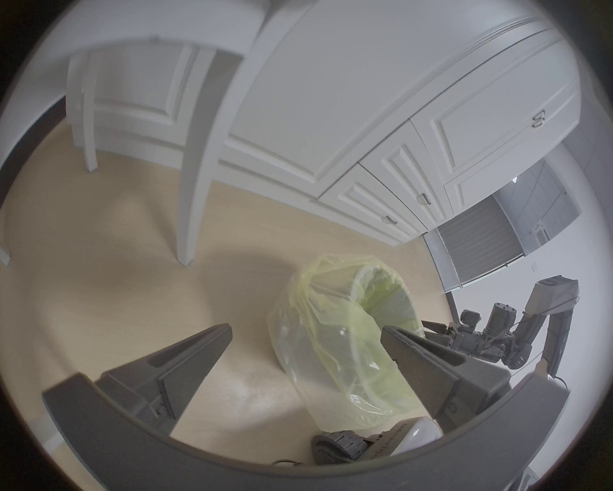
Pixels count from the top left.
Prompt: Camera-to-spot at pixel (319, 103) range in m?
Response: 0.276

Prompt: What's the distance to the spot at pixel (422, 126) from the camera position in m?
Response: 0.320

Prompt: Tell which is farther away: the spot at pixel (240, 161) or the spot at pixel (258, 123).
Response: spot at pixel (240, 161)

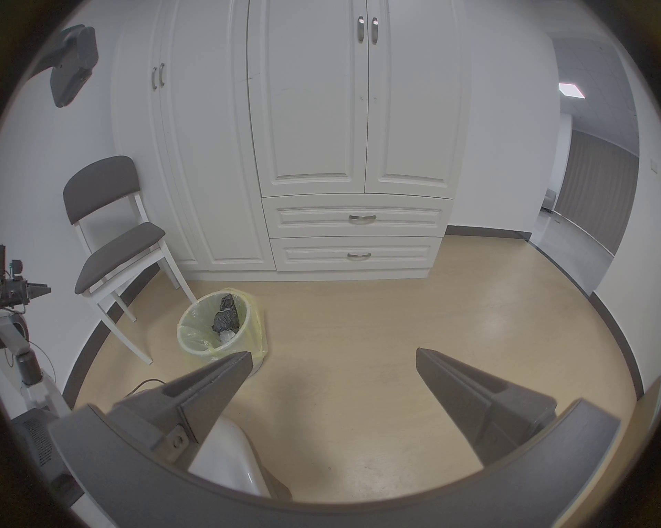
Prompt: Camera-to-spot at pixel (402, 224) range in m?
Response: 0.716

Prompt: What's the distance to the spot at pixel (191, 316) from the camera position in m?
Response: 0.454

Prompt: Tell which is farther away: the spot at pixel (346, 255) or the spot at pixel (276, 206).
Response: spot at pixel (346, 255)

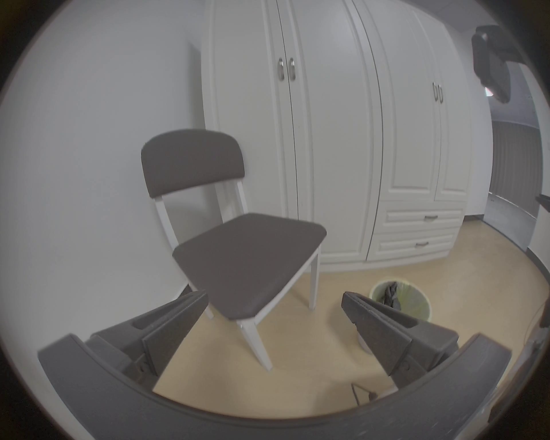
Prompt: Camera-to-spot at pixel (379, 152) range in m?
Response: 0.539

Prompt: What's the distance to the spot at pixel (386, 112) from the camera position in m?
Response: 0.460

